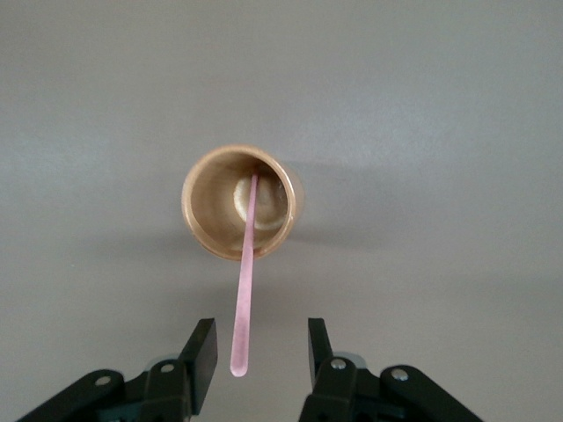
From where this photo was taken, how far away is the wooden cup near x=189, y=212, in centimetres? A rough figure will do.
26 centimeters
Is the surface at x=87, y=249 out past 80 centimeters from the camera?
nope
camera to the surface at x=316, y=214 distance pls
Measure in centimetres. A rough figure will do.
36 centimeters
